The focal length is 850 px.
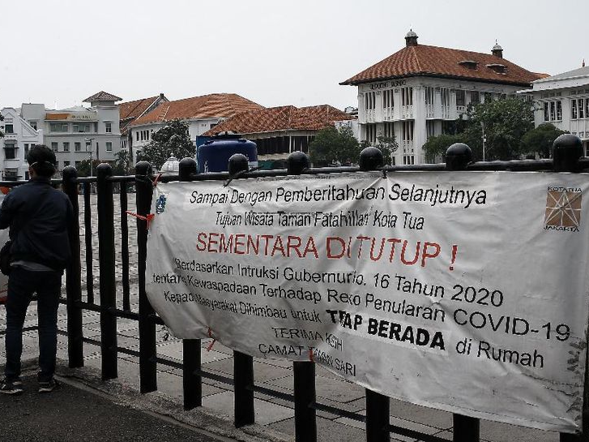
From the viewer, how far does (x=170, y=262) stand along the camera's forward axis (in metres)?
5.43

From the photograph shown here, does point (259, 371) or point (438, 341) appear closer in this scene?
point (438, 341)

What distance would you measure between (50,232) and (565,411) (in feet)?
13.1

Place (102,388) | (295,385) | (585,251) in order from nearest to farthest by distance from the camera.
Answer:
(585,251), (295,385), (102,388)

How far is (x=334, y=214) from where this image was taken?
4.26 meters

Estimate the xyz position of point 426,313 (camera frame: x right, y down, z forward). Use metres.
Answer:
(0.58, 0.41, 3.73)

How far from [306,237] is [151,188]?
1834 millimetres

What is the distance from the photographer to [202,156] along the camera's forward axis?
1499 centimetres

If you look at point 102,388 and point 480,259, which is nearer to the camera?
point 480,259

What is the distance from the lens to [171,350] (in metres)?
7.55

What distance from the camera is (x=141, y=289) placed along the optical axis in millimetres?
5922

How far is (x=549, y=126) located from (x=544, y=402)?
7956 cm

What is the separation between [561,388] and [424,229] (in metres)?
0.90

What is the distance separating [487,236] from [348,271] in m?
0.89

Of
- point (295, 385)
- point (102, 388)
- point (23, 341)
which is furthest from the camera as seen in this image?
point (23, 341)

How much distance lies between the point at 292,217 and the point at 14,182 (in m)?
3.51

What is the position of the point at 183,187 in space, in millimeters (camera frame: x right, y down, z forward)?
(-712, -213, 5461)

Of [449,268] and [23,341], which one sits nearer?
[449,268]

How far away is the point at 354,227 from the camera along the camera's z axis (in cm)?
413

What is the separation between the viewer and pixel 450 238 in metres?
3.61

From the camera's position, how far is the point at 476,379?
353 cm

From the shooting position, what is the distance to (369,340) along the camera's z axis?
4.05 metres

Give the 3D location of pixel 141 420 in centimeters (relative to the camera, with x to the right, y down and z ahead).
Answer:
(-98, 128, 546)
